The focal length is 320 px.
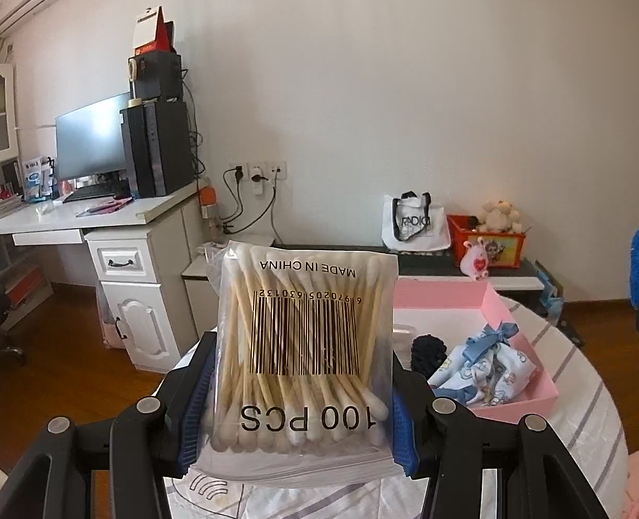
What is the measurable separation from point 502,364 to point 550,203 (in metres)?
1.52

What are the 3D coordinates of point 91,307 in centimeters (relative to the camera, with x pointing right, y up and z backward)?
(-149.8, -31.7, -178.4)

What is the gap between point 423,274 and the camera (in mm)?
1268

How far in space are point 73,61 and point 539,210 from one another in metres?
2.70

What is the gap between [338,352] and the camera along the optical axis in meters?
0.09

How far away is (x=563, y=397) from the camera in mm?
301

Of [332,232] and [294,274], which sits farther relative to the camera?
[332,232]

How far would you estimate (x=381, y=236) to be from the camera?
5.064 ft

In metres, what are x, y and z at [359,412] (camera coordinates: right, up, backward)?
(0.012, -0.042, -0.084)

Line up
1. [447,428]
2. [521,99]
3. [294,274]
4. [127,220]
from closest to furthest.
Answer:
[447,428], [294,274], [127,220], [521,99]

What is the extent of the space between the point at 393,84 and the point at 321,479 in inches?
57.21

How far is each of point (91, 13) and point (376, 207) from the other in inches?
76.70

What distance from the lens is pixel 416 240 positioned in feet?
4.46

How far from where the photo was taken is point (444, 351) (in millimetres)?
384

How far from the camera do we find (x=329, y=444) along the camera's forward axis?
8.1 centimetres

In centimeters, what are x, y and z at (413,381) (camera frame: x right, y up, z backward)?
(2.9, -3.7, -9.2)

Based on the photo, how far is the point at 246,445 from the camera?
7.8 centimetres

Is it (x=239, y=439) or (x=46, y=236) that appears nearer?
(x=239, y=439)

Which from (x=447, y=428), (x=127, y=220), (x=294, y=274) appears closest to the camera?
(x=447, y=428)

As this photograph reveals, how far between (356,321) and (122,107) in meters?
1.63

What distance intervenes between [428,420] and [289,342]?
45 millimetres

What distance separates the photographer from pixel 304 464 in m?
0.09
